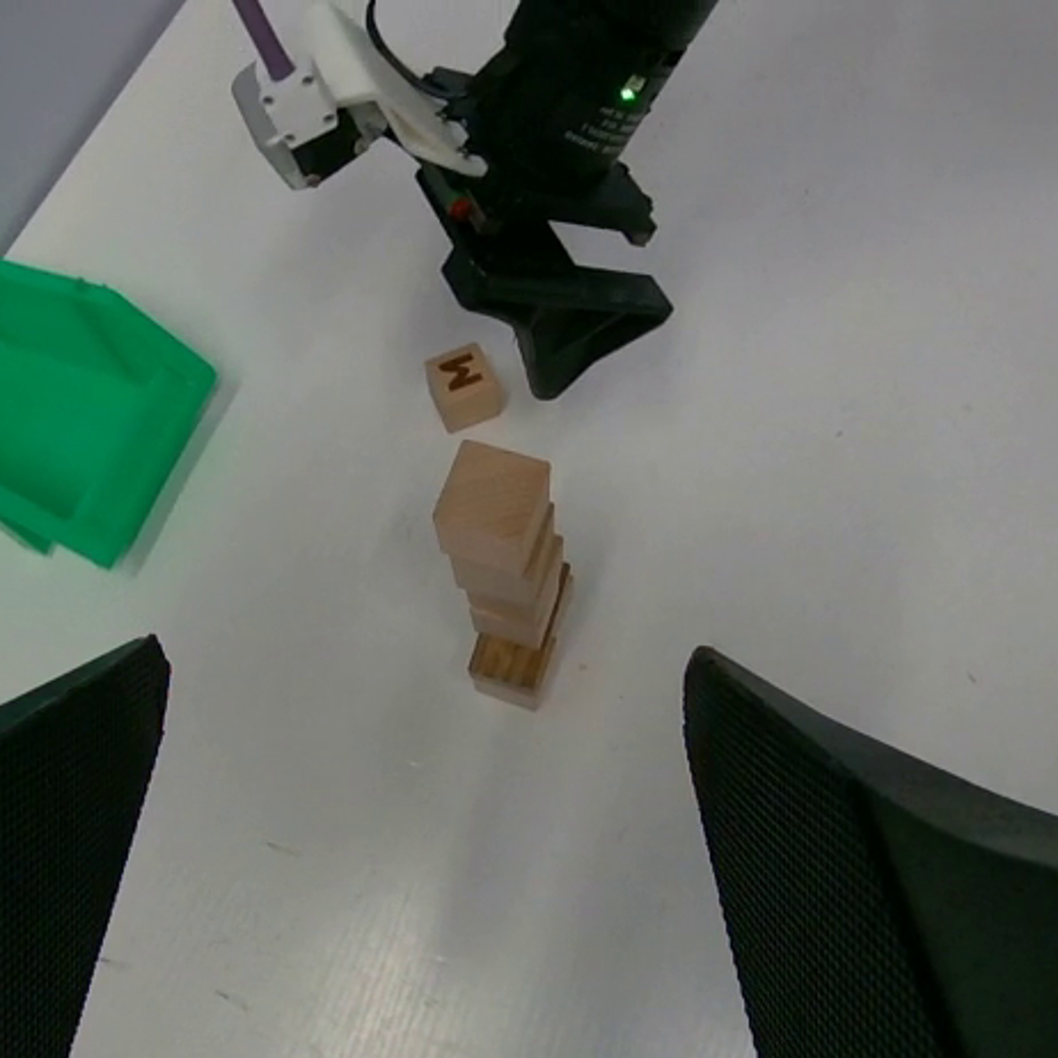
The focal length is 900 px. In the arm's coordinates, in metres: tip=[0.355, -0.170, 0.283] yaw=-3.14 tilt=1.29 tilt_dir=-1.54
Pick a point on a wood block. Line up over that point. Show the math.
Wood block: at (491, 509)
Going straight down, the gripper lands at: (505, 838)
Error right in the image ≈ 0.005 m
Error up in the image ≈ 0.081 m
Image right, in the arm's axes = (cos(yaw), sin(yaw)) = (cos(-3.14), sin(-3.14)) = (-1.000, -0.002)
Image up, in the arm's axes = (-sin(yaw), cos(yaw)) = (0.002, -1.000)
Move = error right × image right + error up × image up = 0.005 × (-1.000, -0.002) + 0.081 × (0.002, -1.000) = (-0.005, -0.081) m
New position = tip + move = (0.355, -0.170) + (-0.005, -0.081) = (0.350, -0.251) m
Length of the move = √((-0.005)² + (-0.081)²) = 0.081 m
Lined up already (within 0.02 m)? 0.081 ≥ 0.02, so no
